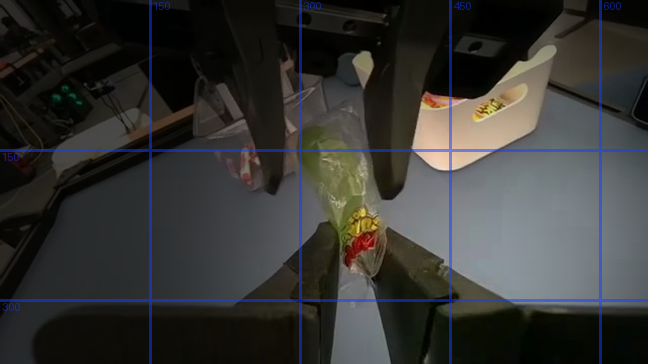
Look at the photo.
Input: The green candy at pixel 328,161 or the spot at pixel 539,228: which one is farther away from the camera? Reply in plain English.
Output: Of the green candy at pixel 328,161 and the spot at pixel 539,228, the one farther from the camera is the spot at pixel 539,228.
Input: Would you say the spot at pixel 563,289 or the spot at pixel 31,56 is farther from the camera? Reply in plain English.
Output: Between the spot at pixel 563,289 and the spot at pixel 31,56, the object deeper in the scene is the spot at pixel 31,56.
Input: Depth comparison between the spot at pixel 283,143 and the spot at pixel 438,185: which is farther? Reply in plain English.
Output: Of the two, the spot at pixel 283,143 and the spot at pixel 438,185, the farther is the spot at pixel 438,185.
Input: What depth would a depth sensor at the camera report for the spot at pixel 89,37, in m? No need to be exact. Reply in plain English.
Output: The distance from the camera to the spot at pixel 89,37 is 0.89 metres.
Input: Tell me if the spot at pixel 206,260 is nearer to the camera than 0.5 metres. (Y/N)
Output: Y
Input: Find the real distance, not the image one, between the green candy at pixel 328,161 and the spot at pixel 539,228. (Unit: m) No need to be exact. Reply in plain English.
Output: Taking depth into account, the green candy at pixel 328,161 and the spot at pixel 539,228 are 0.22 metres apart.
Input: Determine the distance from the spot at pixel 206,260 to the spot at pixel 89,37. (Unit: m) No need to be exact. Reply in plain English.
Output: The spot at pixel 89,37 lies at a distance from the spot at pixel 206,260 of about 0.89 metres.
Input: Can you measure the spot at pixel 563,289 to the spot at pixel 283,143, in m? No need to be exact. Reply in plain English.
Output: The Euclidean distance from the spot at pixel 563,289 to the spot at pixel 283,143 measures 0.23 metres.
